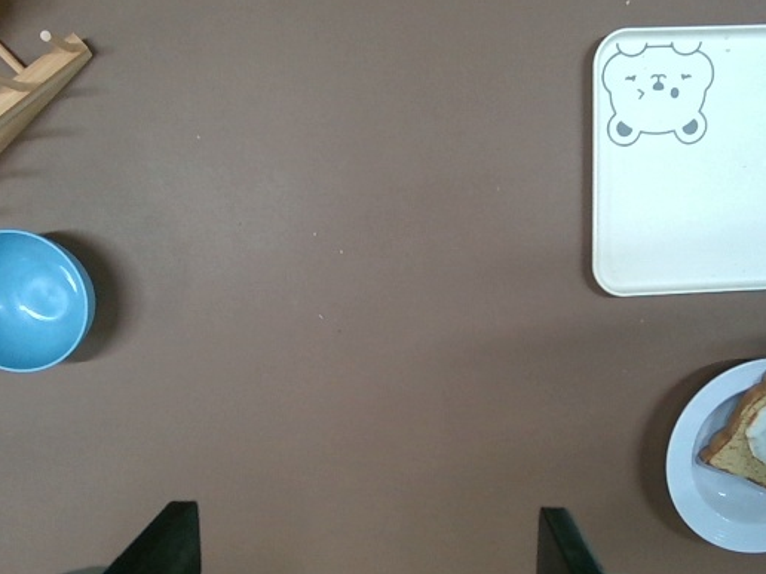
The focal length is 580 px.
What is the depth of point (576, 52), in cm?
57.4
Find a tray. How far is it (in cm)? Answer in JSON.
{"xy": [737, 132], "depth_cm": 59.0}
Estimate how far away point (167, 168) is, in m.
0.573
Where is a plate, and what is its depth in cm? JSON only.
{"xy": [734, 513], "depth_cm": 63.2}
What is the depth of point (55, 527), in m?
0.623
